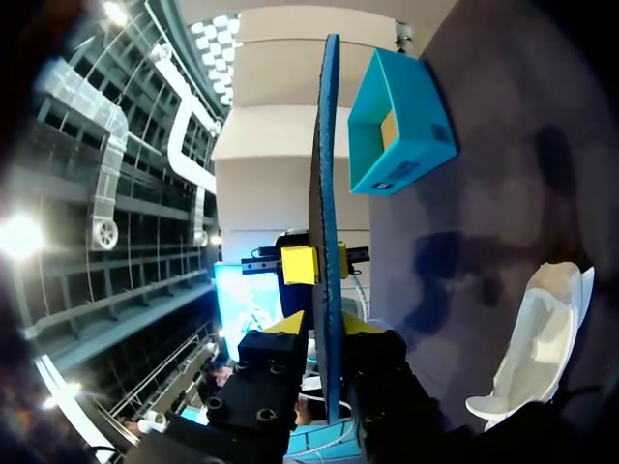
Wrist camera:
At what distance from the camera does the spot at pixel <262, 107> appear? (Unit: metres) 1.75 m
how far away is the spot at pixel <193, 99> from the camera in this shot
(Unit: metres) 3.66 m
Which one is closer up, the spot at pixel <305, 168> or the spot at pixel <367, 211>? The spot at pixel <305, 168>
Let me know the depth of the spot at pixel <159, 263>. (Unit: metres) 4.30 m
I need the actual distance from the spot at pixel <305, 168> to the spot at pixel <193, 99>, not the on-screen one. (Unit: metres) 4.98 m
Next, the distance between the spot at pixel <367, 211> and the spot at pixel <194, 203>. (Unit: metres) 5.65 m
